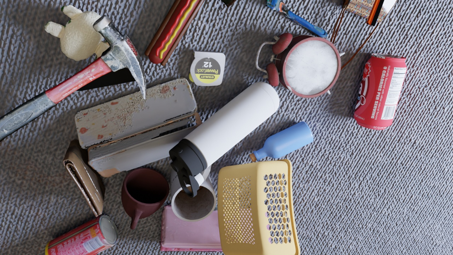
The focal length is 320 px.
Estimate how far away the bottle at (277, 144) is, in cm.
66.7
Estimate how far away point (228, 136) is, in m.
0.547
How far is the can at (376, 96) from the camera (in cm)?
65.0
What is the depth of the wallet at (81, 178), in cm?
58.7
